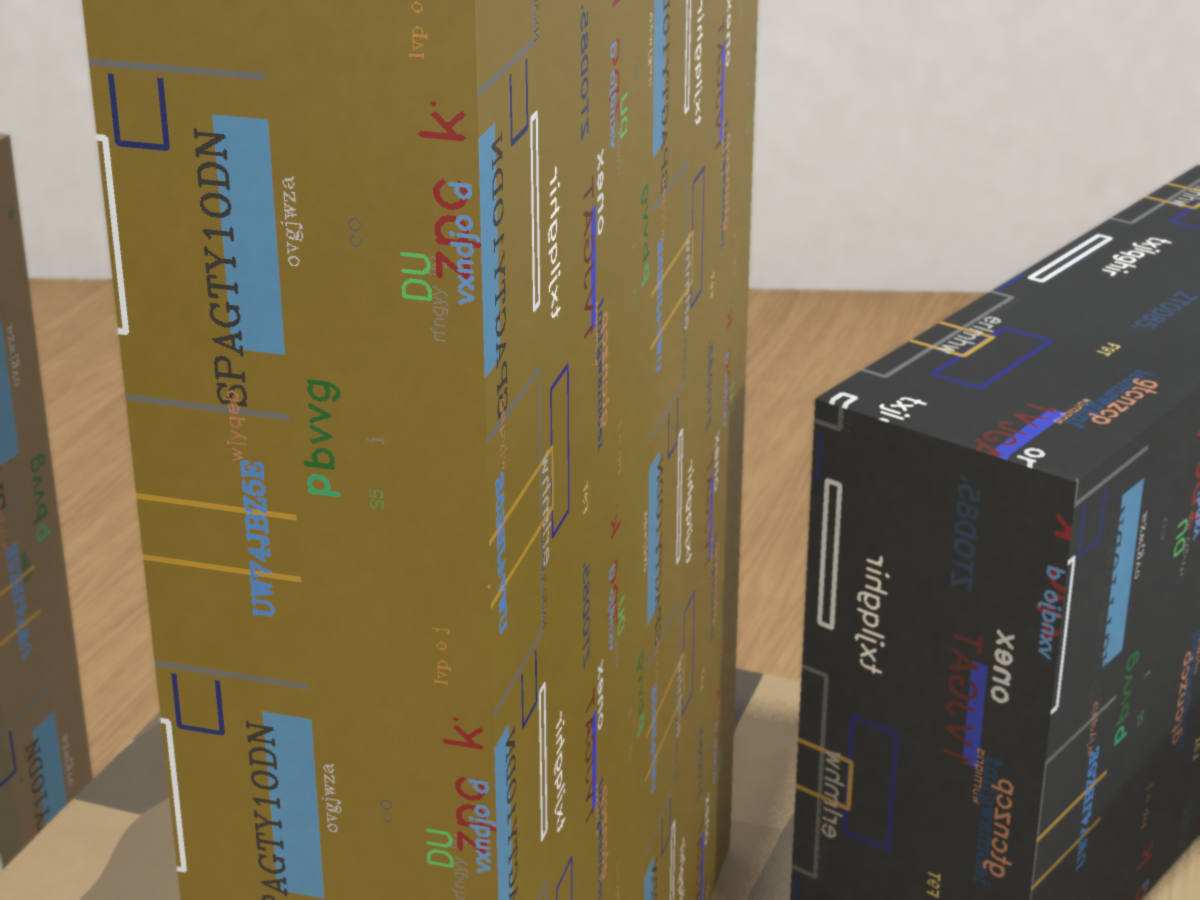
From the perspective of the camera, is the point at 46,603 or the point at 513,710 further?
the point at 46,603

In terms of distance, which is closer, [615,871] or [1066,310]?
[615,871]

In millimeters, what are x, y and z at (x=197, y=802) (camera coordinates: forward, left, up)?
(351, 65, -57)

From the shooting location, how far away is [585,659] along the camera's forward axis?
380 millimetres

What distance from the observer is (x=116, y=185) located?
0.996ft

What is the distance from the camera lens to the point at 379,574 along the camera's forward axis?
321 mm

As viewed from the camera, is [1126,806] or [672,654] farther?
[1126,806]

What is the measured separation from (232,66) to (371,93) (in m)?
0.02

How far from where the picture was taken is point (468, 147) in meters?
0.29

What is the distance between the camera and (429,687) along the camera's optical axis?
32.8cm

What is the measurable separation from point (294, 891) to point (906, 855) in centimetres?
18.7

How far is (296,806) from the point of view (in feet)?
1.13

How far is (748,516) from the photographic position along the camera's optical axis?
2369 millimetres

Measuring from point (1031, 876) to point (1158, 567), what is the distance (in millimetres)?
74

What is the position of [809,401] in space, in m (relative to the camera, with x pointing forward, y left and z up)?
(2.629, -0.254, 0.059)

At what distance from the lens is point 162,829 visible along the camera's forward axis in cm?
56.9

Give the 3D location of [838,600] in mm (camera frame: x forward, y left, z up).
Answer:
(481, -53, -33)

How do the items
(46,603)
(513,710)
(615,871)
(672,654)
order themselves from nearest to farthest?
(513,710) < (615,871) < (672,654) < (46,603)

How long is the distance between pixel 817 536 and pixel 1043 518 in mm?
58

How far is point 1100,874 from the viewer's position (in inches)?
20.09

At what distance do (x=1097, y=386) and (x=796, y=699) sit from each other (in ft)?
0.61

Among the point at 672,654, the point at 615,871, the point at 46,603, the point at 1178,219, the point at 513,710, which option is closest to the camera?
the point at 513,710

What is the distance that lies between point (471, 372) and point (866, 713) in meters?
0.21
